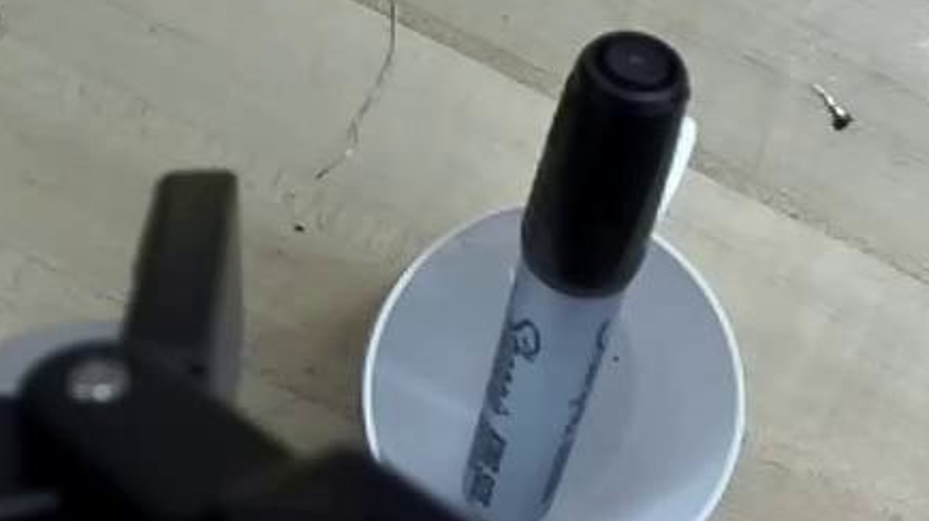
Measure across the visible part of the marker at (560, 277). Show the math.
Physical size ≈ 1.9 cm
Opposite edges: (520, 264), (619, 297)
Apparent size = √((619 − 520)² + (297 − 264)²) = 104 px
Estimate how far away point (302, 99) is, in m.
0.383
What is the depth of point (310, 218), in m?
0.379
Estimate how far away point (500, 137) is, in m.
0.385
